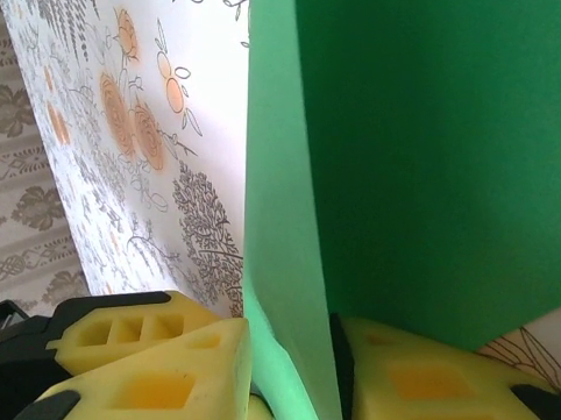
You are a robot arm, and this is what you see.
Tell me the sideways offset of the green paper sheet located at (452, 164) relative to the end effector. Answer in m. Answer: For the green paper sheet located at (452, 164): 0.021 metres right.
